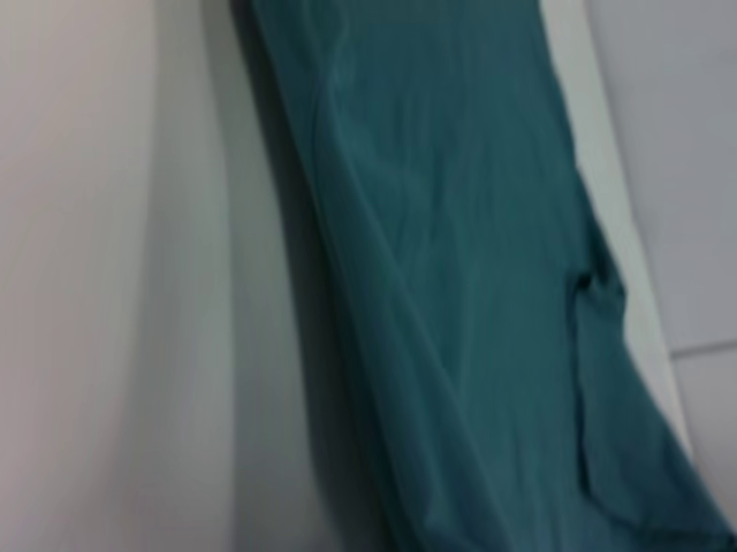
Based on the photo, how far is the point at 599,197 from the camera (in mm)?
752

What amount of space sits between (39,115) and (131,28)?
0.05 m

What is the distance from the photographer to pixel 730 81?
2.862 feet

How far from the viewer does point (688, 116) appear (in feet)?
2.94

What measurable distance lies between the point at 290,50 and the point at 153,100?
81mm

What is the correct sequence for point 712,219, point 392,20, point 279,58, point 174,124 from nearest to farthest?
1. point 174,124
2. point 279,58
3. point 392,20
4. point 712,219

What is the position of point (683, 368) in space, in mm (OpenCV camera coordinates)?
(379, 104, 832)

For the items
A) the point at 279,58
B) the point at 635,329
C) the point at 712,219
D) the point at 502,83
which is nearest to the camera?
the point at 279,58

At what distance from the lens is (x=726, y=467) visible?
78.4 cm

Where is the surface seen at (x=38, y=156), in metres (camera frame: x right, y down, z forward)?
(-0.079, -0.031, 0.175)

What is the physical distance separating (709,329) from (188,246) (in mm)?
769

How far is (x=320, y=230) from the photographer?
27.4cm

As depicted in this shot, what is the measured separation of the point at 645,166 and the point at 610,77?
146 millimetres

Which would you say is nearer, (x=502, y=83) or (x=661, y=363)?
(x=502, y=83)

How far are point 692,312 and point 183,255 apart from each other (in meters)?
0.78

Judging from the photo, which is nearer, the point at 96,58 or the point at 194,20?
the point at 96,58

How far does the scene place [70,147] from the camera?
0.603 ft

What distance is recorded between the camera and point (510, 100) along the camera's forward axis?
1.771ft

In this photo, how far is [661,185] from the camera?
89.8cm

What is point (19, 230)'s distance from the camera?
0.17 metres

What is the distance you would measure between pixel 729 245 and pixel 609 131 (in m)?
0.21

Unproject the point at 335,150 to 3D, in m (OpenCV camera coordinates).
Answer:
(-0.010, -0.053, 0.284)

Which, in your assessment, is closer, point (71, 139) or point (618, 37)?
point (71, 139)
